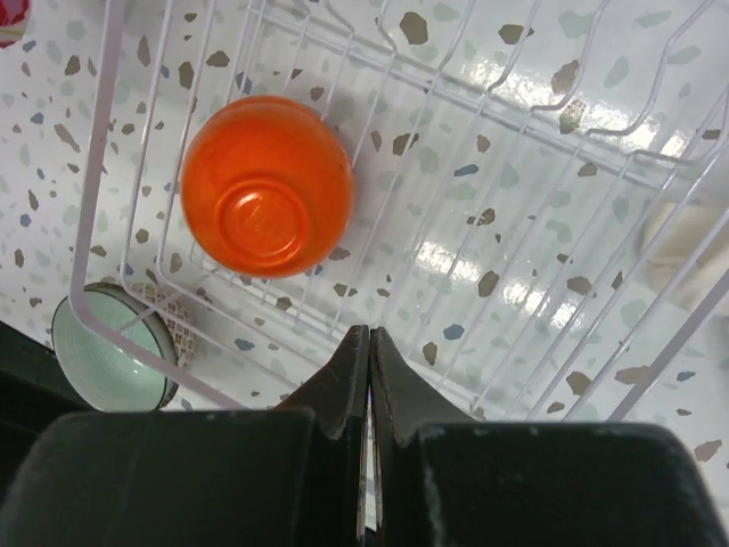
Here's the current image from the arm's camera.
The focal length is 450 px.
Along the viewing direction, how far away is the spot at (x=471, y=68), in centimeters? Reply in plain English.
The spot at (x=471, y=68) is at a depth of 28.0 centimeters.
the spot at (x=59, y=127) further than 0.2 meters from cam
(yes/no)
Yes.
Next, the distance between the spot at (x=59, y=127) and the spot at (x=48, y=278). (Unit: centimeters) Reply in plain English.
The 3D distance between the spot at (x=59, y=127) and the spot at (x=48, y=278) comes to 15.6 centimeters.
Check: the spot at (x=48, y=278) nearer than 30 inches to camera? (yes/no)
Yes.
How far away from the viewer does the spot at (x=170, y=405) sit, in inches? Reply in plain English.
The spot at (x=170, y=405) lies at roughly 17.8 inches from the camera.
